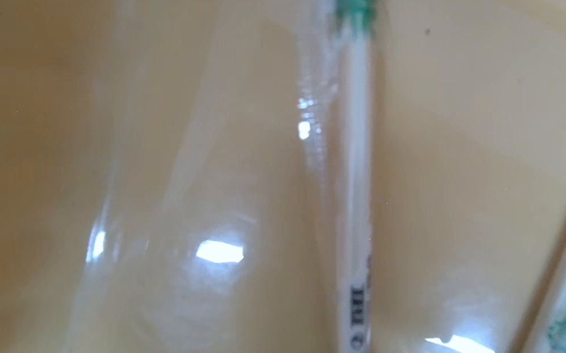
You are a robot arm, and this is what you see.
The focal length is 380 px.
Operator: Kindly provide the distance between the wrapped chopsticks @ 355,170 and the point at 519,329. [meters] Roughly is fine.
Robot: 0.05
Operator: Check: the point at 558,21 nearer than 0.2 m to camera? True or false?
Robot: true
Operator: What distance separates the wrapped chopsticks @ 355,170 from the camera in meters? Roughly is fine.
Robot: 0.08
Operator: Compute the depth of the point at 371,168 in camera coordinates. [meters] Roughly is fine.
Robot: 0.08
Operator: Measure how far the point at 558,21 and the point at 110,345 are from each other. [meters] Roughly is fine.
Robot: 0.11
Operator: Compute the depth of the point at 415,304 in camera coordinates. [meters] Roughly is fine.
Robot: 0.08
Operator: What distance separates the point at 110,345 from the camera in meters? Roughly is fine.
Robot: 0.10
